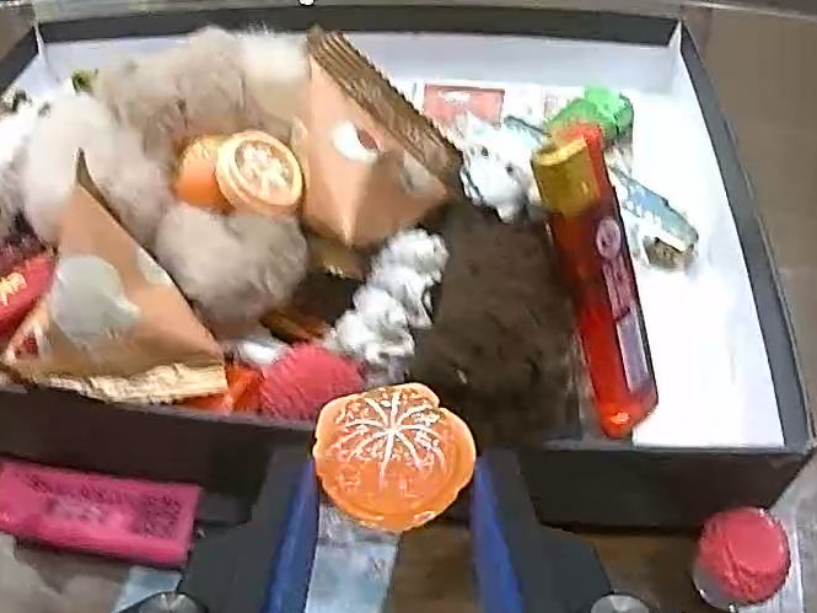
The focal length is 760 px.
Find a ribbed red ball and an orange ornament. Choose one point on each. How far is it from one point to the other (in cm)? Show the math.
Ribbed red ball: at (743, 553), depth ≈ 15.6 cm
Orange ornament: at (393, 456), depth ≈ 11.7 cm
Gap across the image ≈ 9.1 cm
Depth gap = 15.6 - 11.7 = 3.9 cm
Total distance = √(gap across the image² + depth gap²) = √(9.1² + 3.9²) = 9.9 cm
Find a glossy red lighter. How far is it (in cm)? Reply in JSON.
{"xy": [603, 280], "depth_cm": 17.4}
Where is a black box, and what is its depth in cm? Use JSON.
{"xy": [664, 487], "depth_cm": 16.5}
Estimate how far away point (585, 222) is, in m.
0.169
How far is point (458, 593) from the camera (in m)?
0.182
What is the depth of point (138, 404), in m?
0.172
